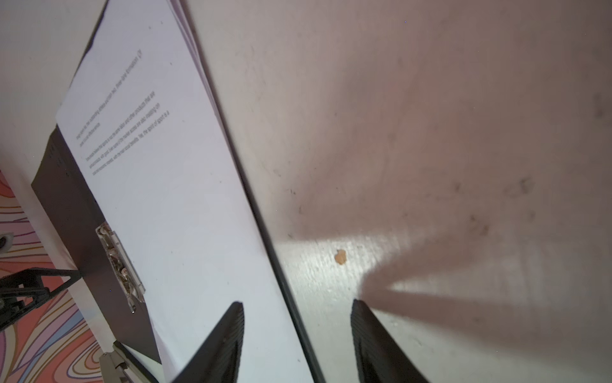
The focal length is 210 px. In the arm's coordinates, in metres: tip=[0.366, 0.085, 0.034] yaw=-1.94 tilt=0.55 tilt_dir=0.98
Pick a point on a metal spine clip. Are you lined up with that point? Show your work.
Metal spine clip: pixel (120, 268)
Going straight down, the gripper lands at: (313, 281)
Gap right in the picture ≈ -0.248 m
Gap up in the picture ≈ -0.090 m, after correcting for the viewing angle (in raw pixels, the point is above the landing spot)
Picture right, in the arm's axes = (cos(yaw), sin(yaw)) = (cos(-1.94), sin(-1.94)) = (-0.361, -0.933)
Picture up, in the arm's axes = (-sin(yaw), cos(yaw)) = (0.933, -0.361)
Move = gap right * picture right + gap up * picture up = -0.248 * (-0.361, -0.933) + (-0.090) * (0.933, -0.361) = (0.006, 0.264) m
Target = tip + move = (0.366, 0.085) + (0.006, 0.264) = (0.372, 0.349) m
Length of the move = sqrt(0.006^2 + 0.264^2) = 0.264 m
Lined up (within 0.02 m)? 0.264 >= 0.02, so no
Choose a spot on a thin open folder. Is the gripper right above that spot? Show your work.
Thin open folder: pixel (75, 213)
Going straight down, the gripper lands at: (313, 281)
Gap right in the picture ≈ -0.351 m
Gap up in the picture ≈ -0.046 m, after correcting for the viewing angle (in raw pixels, the point is above the landing spot)
Picture right, in the arm's axes = (cos(yaw), sin(yaw)) = (cos(-1.94), sin(-1.94)) = (-0.361, -0.933)
Picture up, in the arm's axes = (-sin(yaw), cos(yaw)) = (0.933, -0.361)
Move = gap right * picture right + gap up * picture up = -0.351 * (-0.361, -0.933) + (-0.046) * (0.933, -0.361) = (0.084, 0.344) m
Target = tip + move = (0.366, 0.085) + (0.084, 0.344) = (0.450, 0.429) m
Length of the move = sqrt(0.084^2 + 0.344^2) = 0.354 m
Lined up (within 0.02 m)? 0.354 >= 0.02, so no
